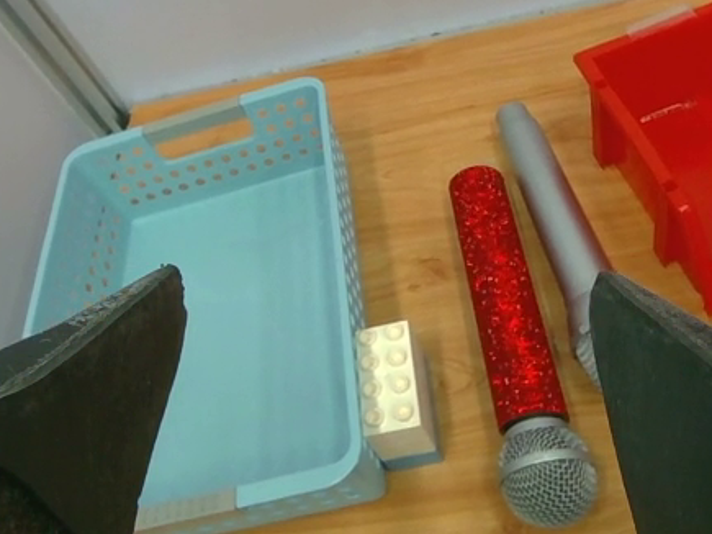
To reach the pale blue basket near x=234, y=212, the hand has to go left.
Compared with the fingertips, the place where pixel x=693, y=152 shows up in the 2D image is higher.
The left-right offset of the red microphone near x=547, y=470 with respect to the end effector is 3.0 inches to the right.
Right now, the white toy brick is 9.8 inches from the gripper tips.
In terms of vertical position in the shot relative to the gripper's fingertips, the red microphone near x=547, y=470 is further down.
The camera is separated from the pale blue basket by 22.4 inches.
